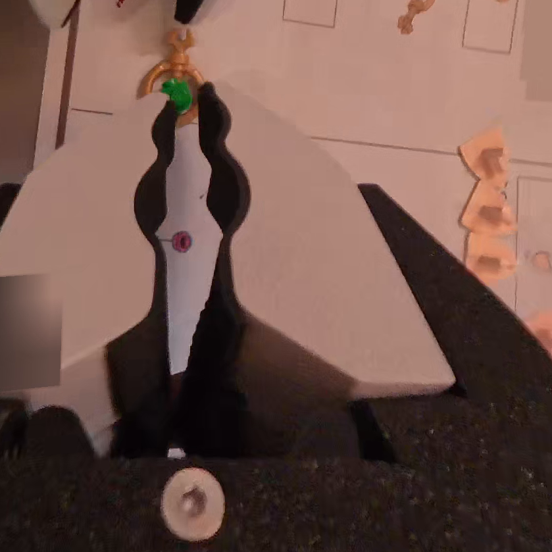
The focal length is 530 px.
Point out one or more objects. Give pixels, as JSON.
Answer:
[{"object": "ring", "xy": [154, 77]}]

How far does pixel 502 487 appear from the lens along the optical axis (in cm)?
6.6

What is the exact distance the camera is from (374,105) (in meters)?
0.167

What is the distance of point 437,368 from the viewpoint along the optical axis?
7.4cm

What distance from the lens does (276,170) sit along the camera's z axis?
97 millimetres

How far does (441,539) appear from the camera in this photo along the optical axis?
0.058m

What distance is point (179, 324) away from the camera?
157 millimetres

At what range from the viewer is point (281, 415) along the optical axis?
7.9cm

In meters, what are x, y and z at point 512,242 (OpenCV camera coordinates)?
(0.075, -0.015, 0.190)

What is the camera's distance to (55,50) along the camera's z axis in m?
0.132

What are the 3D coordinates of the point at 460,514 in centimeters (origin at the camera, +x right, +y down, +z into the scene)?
(1.6, 2.0, 5.9)
